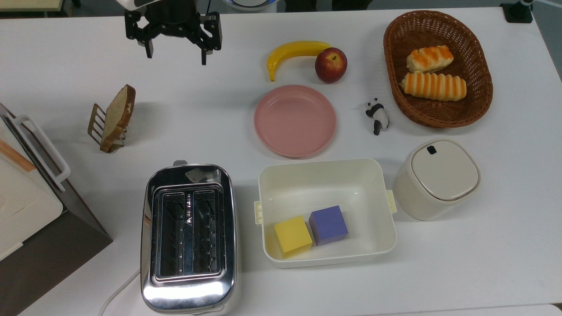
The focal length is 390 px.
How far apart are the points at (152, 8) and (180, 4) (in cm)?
4.4
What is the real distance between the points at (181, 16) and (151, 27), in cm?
9.1
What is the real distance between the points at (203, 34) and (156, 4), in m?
0.12
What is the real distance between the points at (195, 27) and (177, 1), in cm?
7.7
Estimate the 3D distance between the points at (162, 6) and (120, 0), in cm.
6.9
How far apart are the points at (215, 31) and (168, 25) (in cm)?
7.3
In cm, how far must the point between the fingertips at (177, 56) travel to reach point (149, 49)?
5.0
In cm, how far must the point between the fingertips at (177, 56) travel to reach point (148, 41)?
5.8
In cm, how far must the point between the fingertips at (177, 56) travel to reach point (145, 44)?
5.9
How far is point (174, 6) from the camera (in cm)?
54.9
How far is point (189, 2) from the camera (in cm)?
56.1
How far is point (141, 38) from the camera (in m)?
0.64
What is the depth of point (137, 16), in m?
0.61
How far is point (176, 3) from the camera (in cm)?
54.6
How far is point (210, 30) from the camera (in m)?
0.62
